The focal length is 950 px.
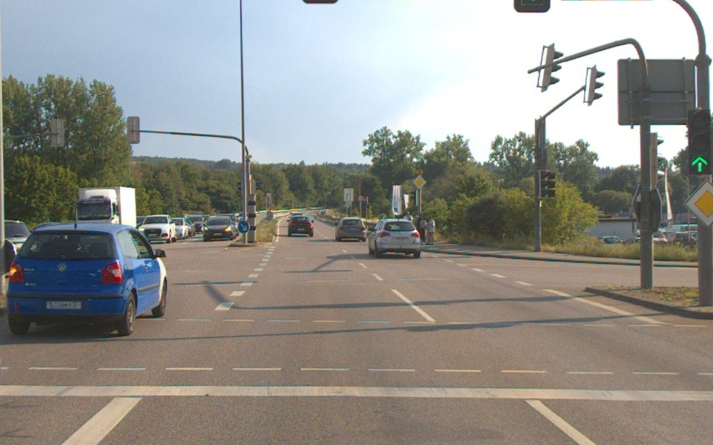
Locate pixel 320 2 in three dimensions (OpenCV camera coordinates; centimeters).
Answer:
(-61, -359, 1618)

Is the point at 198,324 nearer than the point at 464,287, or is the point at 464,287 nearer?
the point at 198,324

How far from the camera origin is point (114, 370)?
9.64m

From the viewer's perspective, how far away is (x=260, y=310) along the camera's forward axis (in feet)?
53.0

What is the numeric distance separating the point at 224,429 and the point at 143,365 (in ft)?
10.9

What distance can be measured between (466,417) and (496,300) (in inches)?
434

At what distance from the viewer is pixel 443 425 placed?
281 inches

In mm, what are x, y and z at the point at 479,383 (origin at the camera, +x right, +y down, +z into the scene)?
(1170, 1462, 9075)

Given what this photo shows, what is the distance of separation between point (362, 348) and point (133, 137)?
39720 millimetres

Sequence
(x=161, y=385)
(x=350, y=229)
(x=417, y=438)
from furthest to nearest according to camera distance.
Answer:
(x=350, y=229) → (x=161, y=385) → (x=417, y=438)

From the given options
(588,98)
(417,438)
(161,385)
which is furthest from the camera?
(588,98)

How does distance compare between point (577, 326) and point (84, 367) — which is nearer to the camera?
point (84, 367)

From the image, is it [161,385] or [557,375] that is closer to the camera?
[161,385]

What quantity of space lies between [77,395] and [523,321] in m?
8.21

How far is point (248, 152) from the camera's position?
49200 millimetres

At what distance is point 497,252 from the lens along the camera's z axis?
40352 millimetres

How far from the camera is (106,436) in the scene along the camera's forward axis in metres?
6.71

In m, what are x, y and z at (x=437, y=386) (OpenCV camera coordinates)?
(0.75, 1.45, 8.83)

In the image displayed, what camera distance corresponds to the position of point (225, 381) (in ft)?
29.6

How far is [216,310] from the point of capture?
630 inches

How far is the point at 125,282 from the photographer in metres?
12.2

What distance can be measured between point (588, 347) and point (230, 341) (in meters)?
4.54

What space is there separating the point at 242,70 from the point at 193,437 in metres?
41.7
